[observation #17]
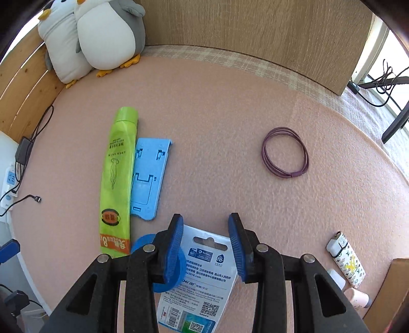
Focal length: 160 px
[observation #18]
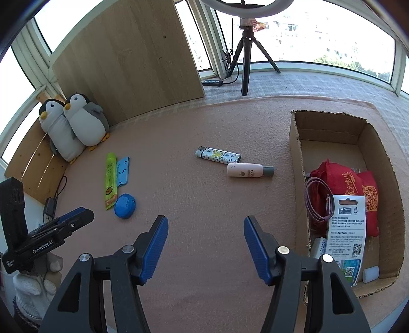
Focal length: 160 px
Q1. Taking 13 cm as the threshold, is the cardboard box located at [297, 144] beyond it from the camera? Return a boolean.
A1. True

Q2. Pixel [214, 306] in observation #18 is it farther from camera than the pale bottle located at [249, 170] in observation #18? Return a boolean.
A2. False

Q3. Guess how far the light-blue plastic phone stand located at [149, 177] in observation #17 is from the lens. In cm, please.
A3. Maybe 14.0 cm.

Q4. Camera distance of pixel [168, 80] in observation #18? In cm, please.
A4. 37.9 cm.

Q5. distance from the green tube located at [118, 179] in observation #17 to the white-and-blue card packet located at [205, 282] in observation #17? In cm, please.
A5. Around 11.9 cm, point to point.

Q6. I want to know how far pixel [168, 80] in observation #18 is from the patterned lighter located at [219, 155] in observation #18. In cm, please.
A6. It comes to 28.9 cm.

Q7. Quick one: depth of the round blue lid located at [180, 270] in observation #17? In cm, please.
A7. It's roughly 10.4 cm from the lens.

